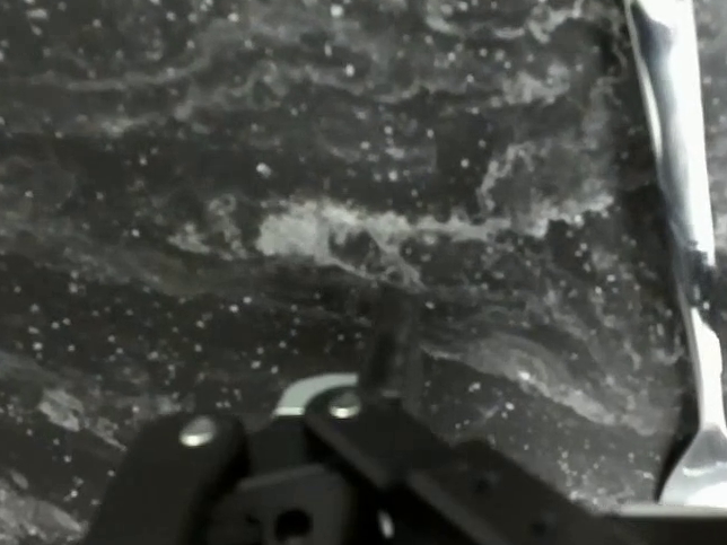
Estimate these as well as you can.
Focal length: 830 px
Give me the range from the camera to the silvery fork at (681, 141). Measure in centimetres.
14.2 cm.
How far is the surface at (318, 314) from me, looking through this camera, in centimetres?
16.5 cm, roughly.
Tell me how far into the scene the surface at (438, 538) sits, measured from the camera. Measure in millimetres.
The depth is 91 mm.
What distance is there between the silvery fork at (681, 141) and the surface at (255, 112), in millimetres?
Straight line: 78 mm.
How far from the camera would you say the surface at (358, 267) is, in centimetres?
16.2 cm or so.
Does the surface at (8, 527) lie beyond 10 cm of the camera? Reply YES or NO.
YES.
